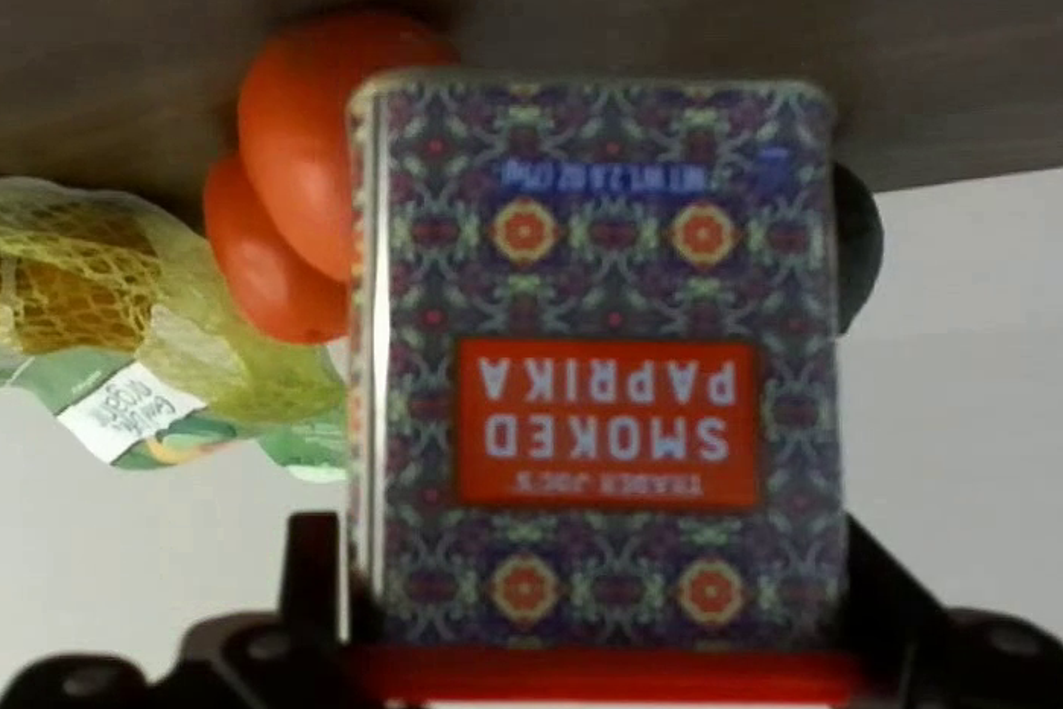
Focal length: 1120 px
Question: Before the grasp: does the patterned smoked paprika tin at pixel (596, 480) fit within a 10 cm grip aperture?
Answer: yes

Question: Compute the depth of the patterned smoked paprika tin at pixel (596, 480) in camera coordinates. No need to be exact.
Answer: about 14 cm

